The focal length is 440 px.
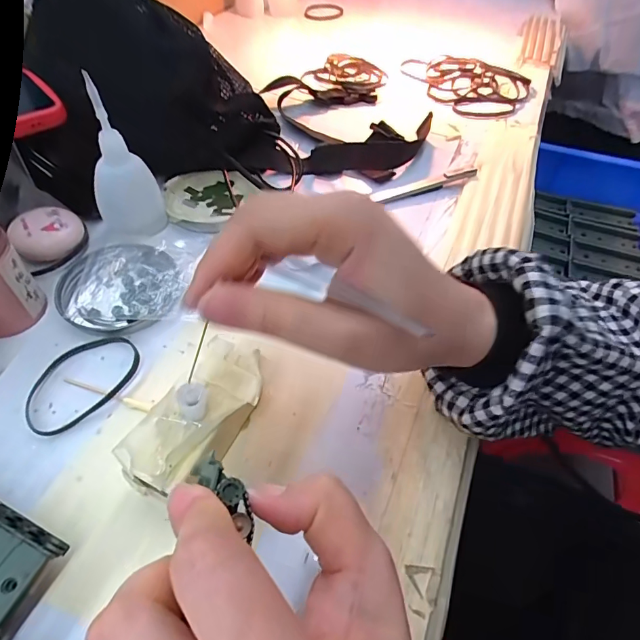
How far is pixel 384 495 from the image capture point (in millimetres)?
231

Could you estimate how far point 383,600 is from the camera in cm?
13.6

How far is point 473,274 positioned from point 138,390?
205 mm

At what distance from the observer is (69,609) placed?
0.194 meters

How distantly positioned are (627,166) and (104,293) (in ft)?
2.331

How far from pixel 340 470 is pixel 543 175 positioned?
1.986 ft

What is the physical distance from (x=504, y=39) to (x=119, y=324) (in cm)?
75.3

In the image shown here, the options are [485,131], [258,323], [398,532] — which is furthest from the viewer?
[485,131]

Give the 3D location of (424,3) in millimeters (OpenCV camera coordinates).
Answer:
(199, -605, 835)

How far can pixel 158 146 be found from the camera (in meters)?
0.369

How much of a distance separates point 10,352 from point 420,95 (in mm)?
496

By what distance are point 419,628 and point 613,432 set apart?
0.176 meters

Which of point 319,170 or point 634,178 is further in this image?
point 634,178

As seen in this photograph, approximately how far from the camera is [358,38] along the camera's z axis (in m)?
0.728

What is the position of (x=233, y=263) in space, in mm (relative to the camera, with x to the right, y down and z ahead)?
(-33, -22, 166)

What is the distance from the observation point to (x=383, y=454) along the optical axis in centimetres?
24.6

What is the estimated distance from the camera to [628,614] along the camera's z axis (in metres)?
0.345

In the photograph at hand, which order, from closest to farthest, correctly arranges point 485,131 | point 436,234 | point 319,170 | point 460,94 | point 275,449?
point 275,449, point 436,234, point 319,170, point 485,131, point 460,94

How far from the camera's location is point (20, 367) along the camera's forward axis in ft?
0.880

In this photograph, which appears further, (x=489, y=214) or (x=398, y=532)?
(x=489, y=214)

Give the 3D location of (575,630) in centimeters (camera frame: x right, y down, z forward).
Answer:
(20.6, 25.1, 35.3)

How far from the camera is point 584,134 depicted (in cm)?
95.1

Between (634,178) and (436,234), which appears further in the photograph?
(634,178)
